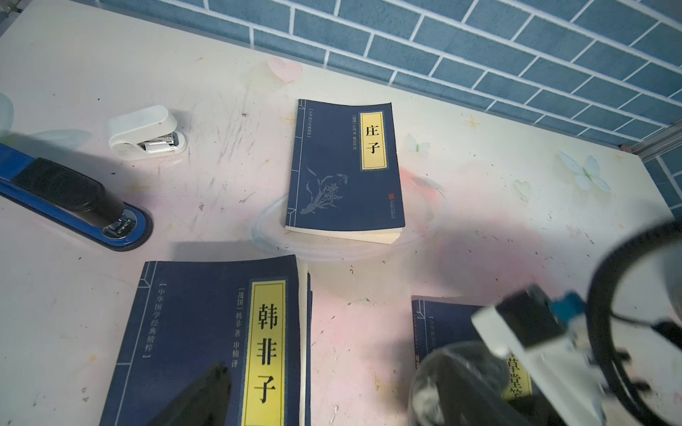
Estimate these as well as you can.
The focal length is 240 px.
- If the gripper moved a little to the left in this view, would it get closer to the blue stapler?
- yes
- In the OpenGL convention, where the camera looks down the negative z axis, which object has a z value nearer to zero, the blue stapler or the book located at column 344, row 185?
- the blue stapler
- To pan the camera from the blue stapler toward the book, which way should it turn, left or right?
- right
- To make 'the blue stapler is ___ the camera than the book' true, which would you put in the blank, farther from or closer to?
- closer to
